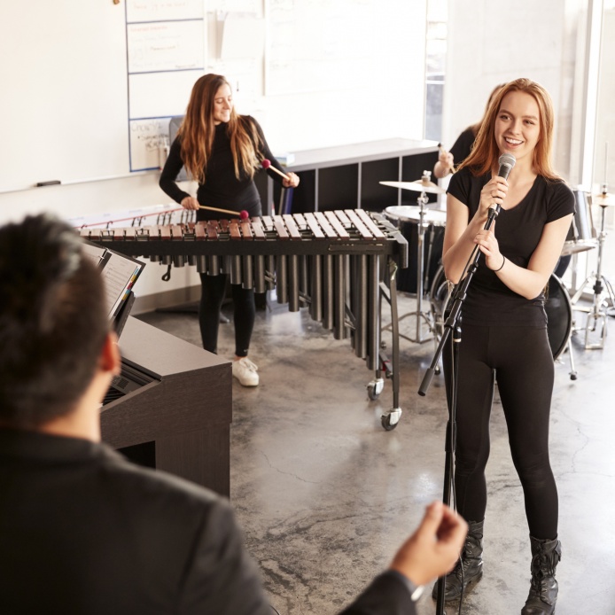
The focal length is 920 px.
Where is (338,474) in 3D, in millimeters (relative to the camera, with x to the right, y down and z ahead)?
(138, 733, 4027)

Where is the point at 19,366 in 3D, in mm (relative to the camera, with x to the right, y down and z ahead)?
(-314, 64, 1001)

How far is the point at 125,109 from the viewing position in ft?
18.8

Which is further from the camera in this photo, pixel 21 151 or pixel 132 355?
pixel 21 151

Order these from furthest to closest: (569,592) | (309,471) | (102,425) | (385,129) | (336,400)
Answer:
(385,129) → (336,400) → (309,471) → (569,592) → (102,425)

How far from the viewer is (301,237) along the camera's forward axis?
4.18 meters

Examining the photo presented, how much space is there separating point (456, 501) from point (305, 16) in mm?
4525

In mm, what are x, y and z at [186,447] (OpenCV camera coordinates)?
(-366, 425, 2777)

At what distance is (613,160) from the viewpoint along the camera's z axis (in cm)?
615

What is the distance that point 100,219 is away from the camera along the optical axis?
5.75 meters

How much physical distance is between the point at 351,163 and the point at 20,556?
5.75 meters

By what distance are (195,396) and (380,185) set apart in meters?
4.64

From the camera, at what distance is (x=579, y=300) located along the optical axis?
21.7 feet

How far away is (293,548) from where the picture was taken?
342cm

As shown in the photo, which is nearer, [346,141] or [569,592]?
[569,592]

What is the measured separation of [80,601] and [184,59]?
5313 millimetres

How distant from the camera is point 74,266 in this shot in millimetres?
1031

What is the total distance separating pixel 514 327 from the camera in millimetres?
2764

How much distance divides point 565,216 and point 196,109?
263 centimetres

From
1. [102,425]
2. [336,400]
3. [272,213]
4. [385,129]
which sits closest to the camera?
[102,425]

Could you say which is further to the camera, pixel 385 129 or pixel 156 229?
pixel 385 129

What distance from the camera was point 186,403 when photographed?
2.70 m

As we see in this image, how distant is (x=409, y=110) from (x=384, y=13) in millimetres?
825
